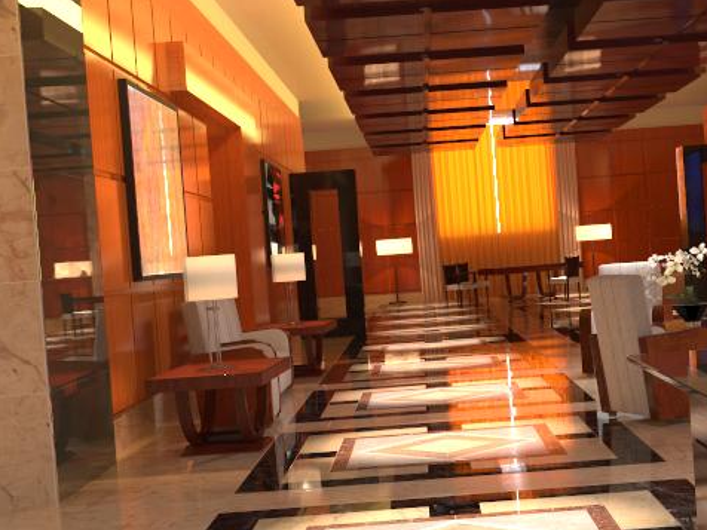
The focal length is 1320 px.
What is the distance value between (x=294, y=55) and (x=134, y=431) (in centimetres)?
1086

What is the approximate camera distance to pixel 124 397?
354 inches

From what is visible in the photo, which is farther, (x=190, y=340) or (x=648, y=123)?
(x=648, y=123)

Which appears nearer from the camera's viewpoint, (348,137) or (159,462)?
(159,462)

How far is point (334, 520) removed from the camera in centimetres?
605

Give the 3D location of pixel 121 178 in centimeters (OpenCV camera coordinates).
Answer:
(-164, -61, 950)

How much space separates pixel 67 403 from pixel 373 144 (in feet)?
59.4

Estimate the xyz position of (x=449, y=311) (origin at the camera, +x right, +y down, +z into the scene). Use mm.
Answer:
(1858, 892, 25385)

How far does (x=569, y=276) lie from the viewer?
1003 inches

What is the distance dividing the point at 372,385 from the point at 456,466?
4.92 m

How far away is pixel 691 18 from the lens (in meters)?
12.7

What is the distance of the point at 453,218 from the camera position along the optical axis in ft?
102

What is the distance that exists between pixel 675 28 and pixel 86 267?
756cm

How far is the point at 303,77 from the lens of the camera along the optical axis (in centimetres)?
2183

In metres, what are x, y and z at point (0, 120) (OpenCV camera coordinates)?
(-1.85, -0.76, 7.10)

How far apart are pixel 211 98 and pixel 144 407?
4.08 m

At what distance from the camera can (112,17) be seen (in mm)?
9518

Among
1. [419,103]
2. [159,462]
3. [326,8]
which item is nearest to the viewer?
[159,462]

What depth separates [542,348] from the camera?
14.9m

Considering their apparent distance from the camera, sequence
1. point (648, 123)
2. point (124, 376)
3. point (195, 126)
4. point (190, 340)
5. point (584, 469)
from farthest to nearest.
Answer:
point (648, 123) → point (195, 126) → point (190, 340) → point (124, 376) → point (584, 469)

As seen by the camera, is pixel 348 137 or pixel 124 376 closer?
pixel 124 376

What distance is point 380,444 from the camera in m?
8.33

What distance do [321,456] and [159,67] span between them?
4443mm
